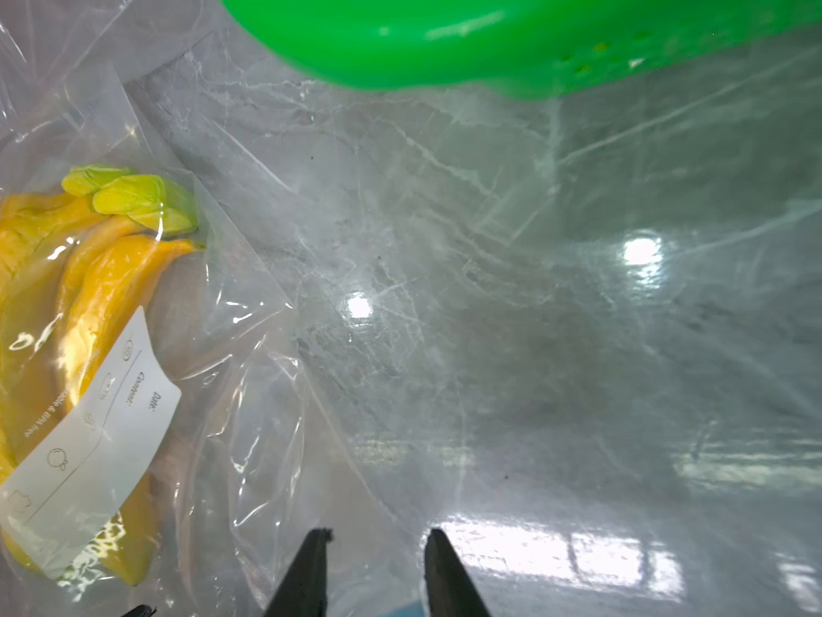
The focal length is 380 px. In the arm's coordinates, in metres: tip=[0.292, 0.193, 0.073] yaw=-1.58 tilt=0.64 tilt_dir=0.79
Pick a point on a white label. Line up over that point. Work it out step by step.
White label: at (72, 483)
Where the gripper would land: (452, 466)
Gap right in the picture ≈ -0.168 m
Gap up in the picture ≈ -0.020 m
Picture right, in the arm's axes = (cos(yaw), sin(yaw)) = (cos(-1.58), sin(-1.58)) = (-0.009, -1.000)
Picture up, in the arm's axes = (-sin(yaw), cos(yaw)) = (1.000, -0.009)
Move = gap right × picture right + gap up × picture up = -0.168 × (-0.009, -1.000) + (-0.020) × (1.000, -0.009) = (-0.018, 0.168) m
Goal = tip + move = (0.292, 0.193) + (-0.018, 0.168) = (0.274, 0.361) m
Distance to move = √((-0.018)² + 0.168²) = 0.169 m
Lined up to begin with (within 0.02 m)? 0.169 ≥ 0.02, so no
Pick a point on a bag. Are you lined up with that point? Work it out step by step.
Bag: at (114, 315)
Where the gripper would land: (452, 466)
Gap right in the picture ≈ -0.157 m
Gap up in the picture ≈ 0.055 m
Picture right, in the arm's axes = (cos(yaw), sin(yaw)) = (cos(-1.58), sin(-1.58)) = (-0.009, -1.000)
Picture up, in the arm's axes = (-sin(yaw), cos(yaw)) = (1.000, -0.009)
Move = gap right × picture right + gap up × picture up = -0.157 × (-0.009, -1.000) + 0.055 × (1.000, -0.009) = (0.056, 0.157) m
Goal = tip + move = (0.292, 0.193) + (0.056, 0.157) = (0.348, 0.350) m
Distance to move = √(0.056² + 0.157²) = 0.167 m
Lined up (within 0.02 m)? 0.167 ≥ 0.02, so no
